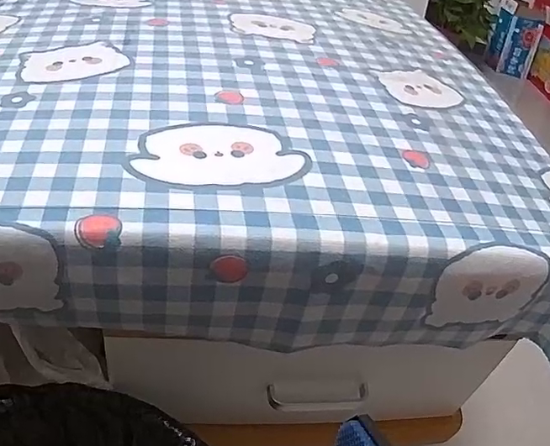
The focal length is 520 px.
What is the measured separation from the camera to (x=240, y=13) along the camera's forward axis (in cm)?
59.3

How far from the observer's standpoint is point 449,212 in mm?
360

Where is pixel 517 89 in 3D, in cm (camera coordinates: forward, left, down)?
(198.0, -105.1, -56.9)

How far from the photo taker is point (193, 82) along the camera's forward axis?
434 millimetres

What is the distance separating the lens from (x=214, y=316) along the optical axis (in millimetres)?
335

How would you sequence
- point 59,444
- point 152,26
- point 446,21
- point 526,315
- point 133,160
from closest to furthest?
point 133,160
point 526,315
point 59,444
point 152,26
point 446,21

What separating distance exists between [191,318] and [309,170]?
0.427 ft

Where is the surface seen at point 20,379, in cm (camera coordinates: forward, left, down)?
(43.9, 24.1, 15.1)

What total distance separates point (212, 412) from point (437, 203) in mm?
302

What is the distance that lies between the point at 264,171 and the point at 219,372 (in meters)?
0.200

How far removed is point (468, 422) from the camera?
773 millimetres

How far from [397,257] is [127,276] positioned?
0.550 ft

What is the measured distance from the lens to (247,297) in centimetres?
32.5

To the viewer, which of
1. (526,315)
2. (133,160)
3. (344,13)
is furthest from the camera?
(344,13)

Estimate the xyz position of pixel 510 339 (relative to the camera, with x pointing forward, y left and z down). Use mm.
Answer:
(465, -237, 104)

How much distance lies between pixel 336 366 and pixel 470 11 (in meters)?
1.759

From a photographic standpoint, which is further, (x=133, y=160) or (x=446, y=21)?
(x=446, y=21)

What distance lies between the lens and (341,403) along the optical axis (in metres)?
0.483

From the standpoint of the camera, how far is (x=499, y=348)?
48.3 centimetres

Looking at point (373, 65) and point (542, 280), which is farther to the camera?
point (373, 65)

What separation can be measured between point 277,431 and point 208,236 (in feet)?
1.035

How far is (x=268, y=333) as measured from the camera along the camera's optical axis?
0.353 m

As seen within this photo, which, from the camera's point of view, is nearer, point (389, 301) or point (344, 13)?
point (389, 301)
